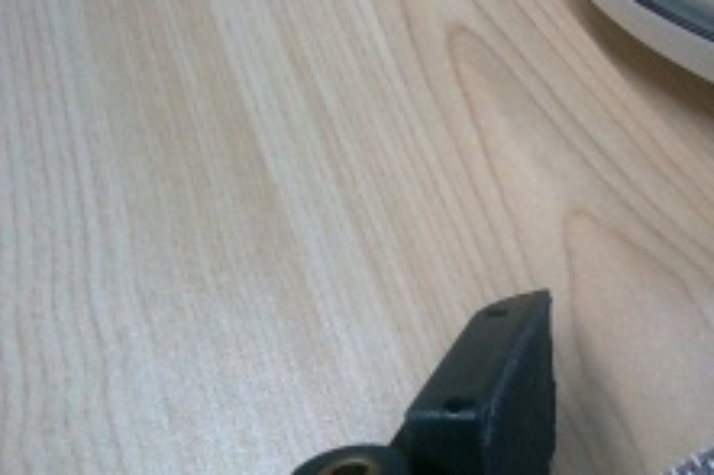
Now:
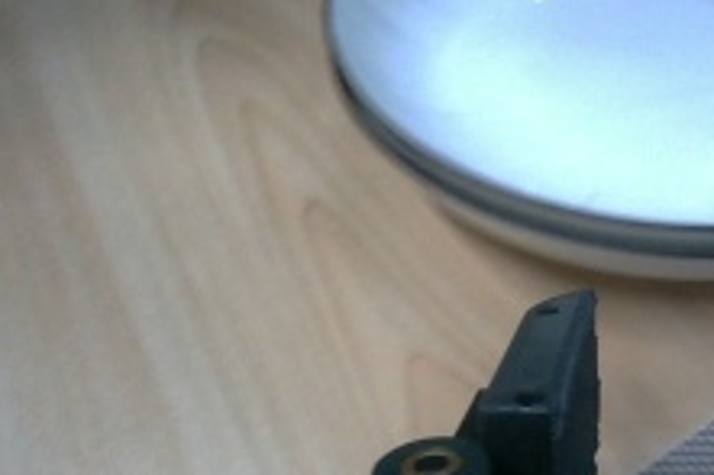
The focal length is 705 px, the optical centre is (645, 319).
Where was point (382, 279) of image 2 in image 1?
[538, 120]
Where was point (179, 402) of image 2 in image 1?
[306, 232]
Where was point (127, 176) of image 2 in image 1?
out of view
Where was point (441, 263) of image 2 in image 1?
[606, 109]
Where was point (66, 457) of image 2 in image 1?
[183, 279]
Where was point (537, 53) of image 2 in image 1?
out of view
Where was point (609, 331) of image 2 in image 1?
out of view
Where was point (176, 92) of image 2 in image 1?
out of view
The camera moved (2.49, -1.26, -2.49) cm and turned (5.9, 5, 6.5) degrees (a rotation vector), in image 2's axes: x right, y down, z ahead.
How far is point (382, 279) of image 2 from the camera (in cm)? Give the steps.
In image 1: (538, 120)
Lens distortion: small
Corrected for the turn = (538, 120) rotated by (-5.9, -5, -6.5) degrees = (459, 210)
Shift in x = 459 - 382 = 77 px
Pixels from centre = 459 - 645 = -186 px
Depth = (focal length × move right - pixels from centre × move ahead) / shift = (705 × 2.49 - (-186) × (-2.49)) / 77 = (1755.45 - 463.14) / 77 = 1292.31 / 77 = 16.8 cm
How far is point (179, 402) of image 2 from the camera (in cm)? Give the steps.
In image 1: (306, 232)
Lens distortion: small
Corrected for the turn = (306, 232) rotated by (-5.9, -5, -6.5) degrees = (225, 347)
Shift in y = 347 - 402 = -55 px
Pixels from centre = 347 - 319 = 28 px
Depth = (focal length × move down - pixels from centre × move ahead) / shift = (705 × (-1.26) - 28 × (-2.49)) / (-55) = (-888.3 - (-69.72)) / (-55) = -818.58 / (-55) = 14.9 cm
